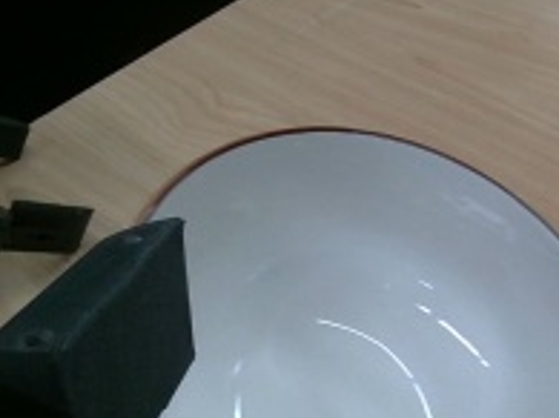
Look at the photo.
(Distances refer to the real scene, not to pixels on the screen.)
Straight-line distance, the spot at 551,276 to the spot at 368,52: 11.1 inches.
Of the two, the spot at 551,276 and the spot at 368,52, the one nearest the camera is the spot at 551,276.
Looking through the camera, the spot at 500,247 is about 6.3 inches away.
